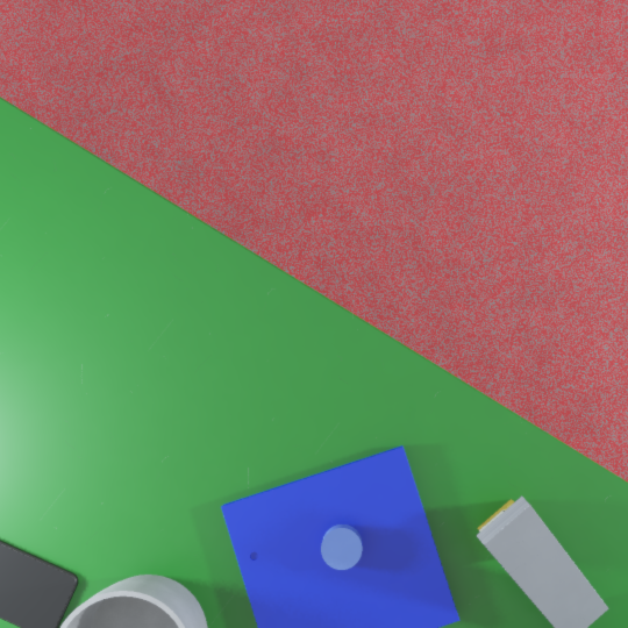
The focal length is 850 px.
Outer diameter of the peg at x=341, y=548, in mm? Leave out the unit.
42
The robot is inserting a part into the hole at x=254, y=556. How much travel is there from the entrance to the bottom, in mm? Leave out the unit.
3
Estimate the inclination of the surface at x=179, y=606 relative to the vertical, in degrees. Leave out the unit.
1
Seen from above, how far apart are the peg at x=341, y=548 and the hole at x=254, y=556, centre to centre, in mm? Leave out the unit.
93
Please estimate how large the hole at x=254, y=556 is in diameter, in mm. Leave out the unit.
9
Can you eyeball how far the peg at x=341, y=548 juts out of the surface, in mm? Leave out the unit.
24
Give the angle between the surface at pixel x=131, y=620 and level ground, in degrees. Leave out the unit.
0
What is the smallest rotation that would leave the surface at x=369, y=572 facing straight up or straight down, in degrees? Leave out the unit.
0
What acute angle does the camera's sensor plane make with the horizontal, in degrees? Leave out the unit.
6
